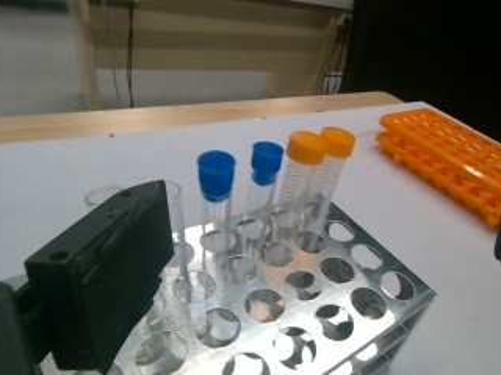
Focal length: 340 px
Input: Of the blue cap at (x=215, y=161) and the orange rack at (x=464, y=163), which lies nearer to the camera?
Output: Of the orange rack at (x=464, y=163) and the blue cap at (x=215, y=161), the one nearer the lens is the blue cap.
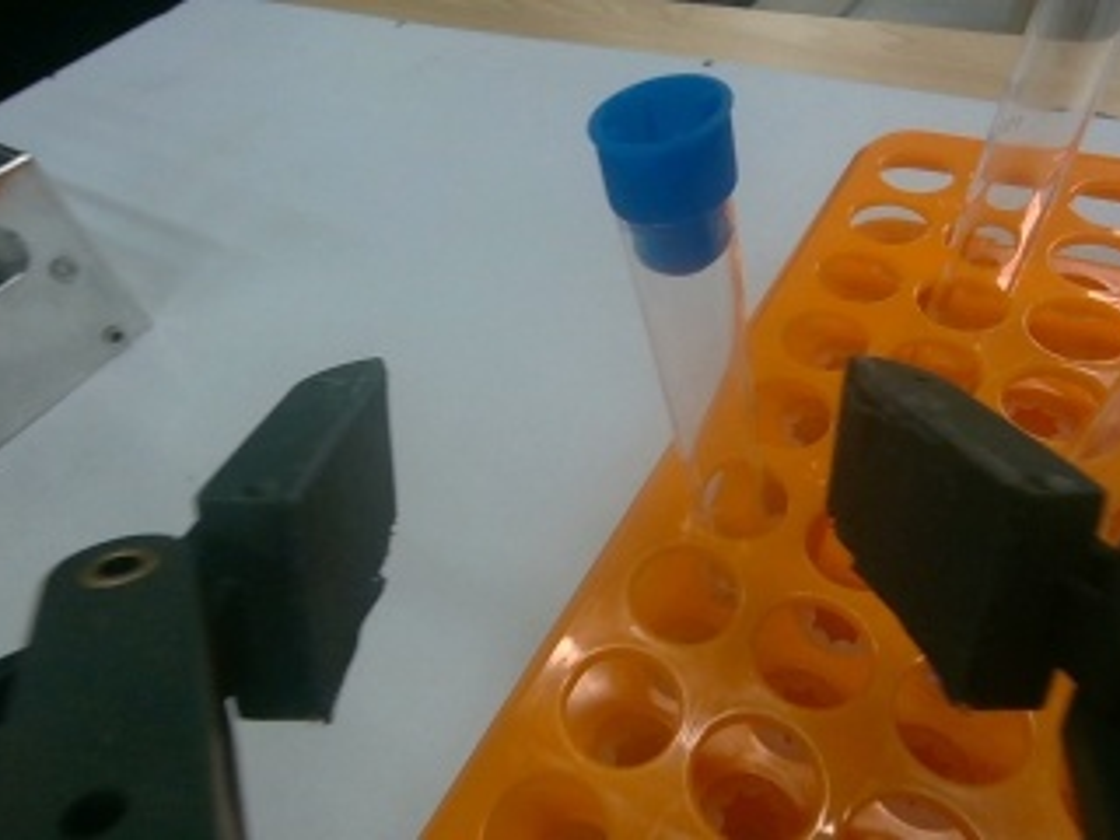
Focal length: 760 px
Input: Of the orange rack at (x=726, y=708) and the blue cap at (x=659, y=127), which lies nearer to the camera?
Output: Of the blue cap at (x=659, y=127) and the orange rack at (x=726, y=708), the one nearer the lens is the blue cap.
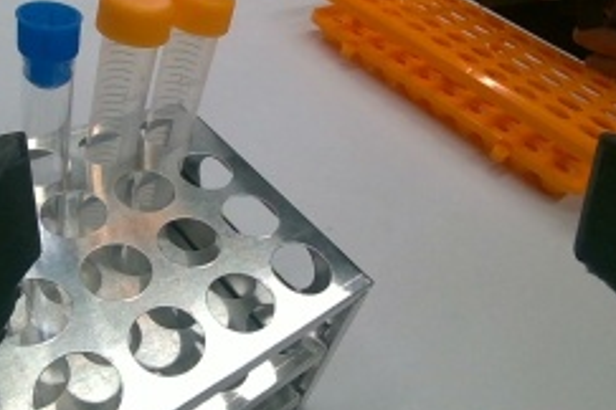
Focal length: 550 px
Input: Of the orange rack at (x=508, y=89) and the blue cap at (x=49, y=21), which lies nearer to the camera?
Output: Of the blue cap at (x=49, y=21) and the orange rack at (x=508, y=89), the one nearer the lens is the blue cap.
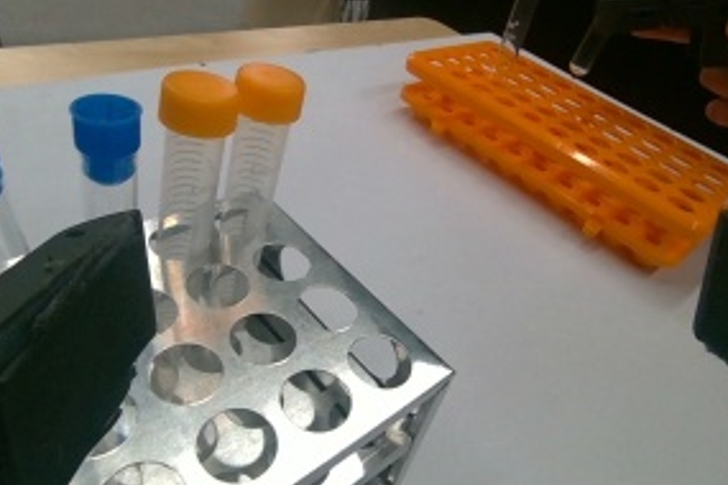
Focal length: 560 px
Input: Of the orange rack at (x=642, y=187) and the orange cap at (x=197, y=100), which lies nearer to the camera?
Output: Of the orange cap at (x=197, y=100) and the orange rack at (x=642, y=187), the one nearer the lens is the orange cap.
